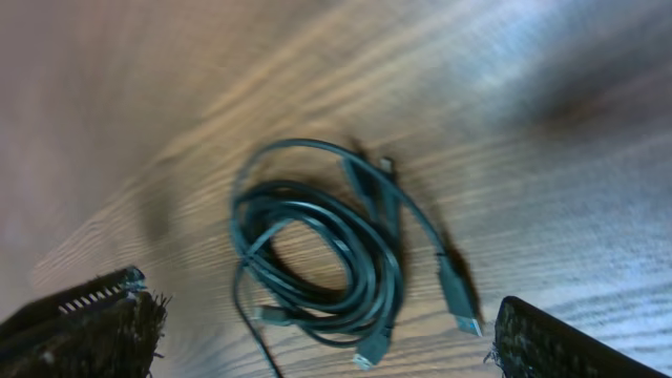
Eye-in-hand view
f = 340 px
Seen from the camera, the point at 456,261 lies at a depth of 6.8 in.
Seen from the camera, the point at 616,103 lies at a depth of 4.7 in.
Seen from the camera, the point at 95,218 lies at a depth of 15.5 in.
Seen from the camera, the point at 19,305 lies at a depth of 27.9 in.
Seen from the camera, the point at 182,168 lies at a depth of 10.7 in.
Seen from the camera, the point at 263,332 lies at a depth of 11.3 in.
